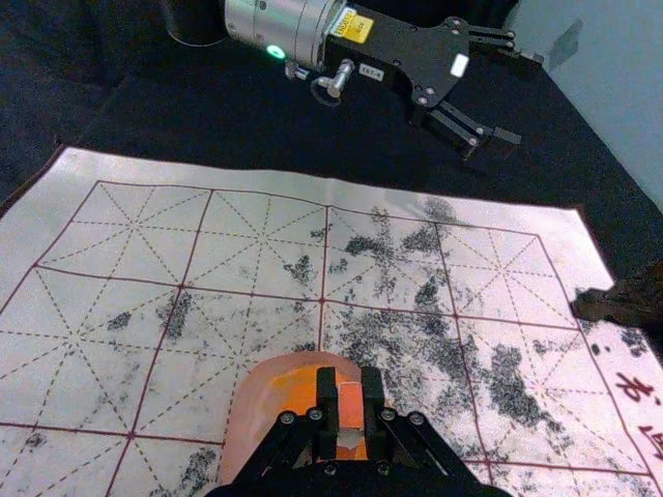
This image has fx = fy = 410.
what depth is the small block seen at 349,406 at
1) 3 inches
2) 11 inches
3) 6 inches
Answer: 3
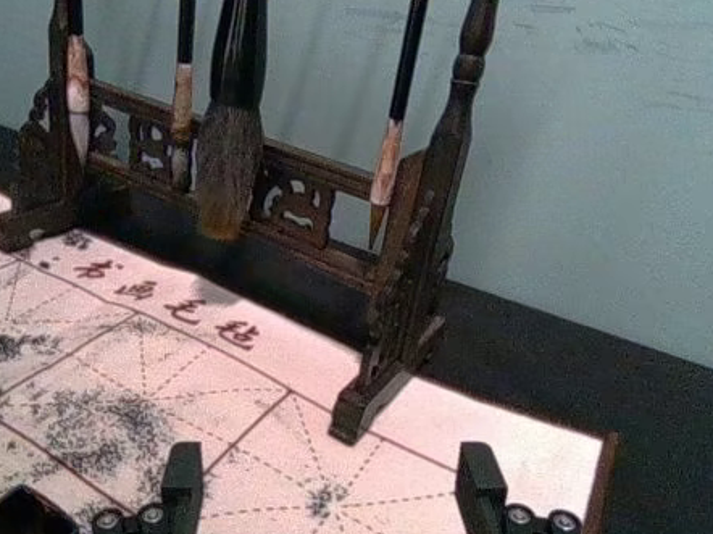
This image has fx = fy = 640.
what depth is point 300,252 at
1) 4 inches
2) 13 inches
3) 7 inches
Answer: 2
